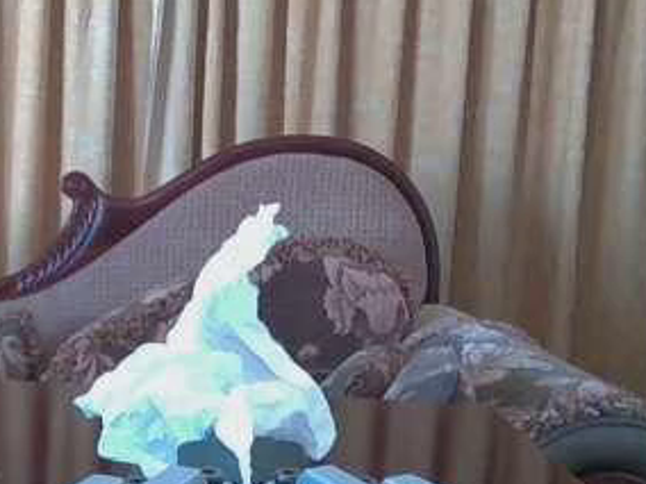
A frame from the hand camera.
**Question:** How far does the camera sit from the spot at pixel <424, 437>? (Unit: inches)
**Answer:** about 27.8 in

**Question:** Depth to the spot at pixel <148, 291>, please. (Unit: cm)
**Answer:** about 174.5 cm

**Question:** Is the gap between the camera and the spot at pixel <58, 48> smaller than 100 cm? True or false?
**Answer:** false

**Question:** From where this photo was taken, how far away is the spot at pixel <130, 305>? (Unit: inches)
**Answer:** about 68.1 in

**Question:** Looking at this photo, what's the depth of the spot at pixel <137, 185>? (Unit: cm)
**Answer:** about 242.8 cm

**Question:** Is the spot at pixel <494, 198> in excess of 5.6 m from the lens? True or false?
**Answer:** false

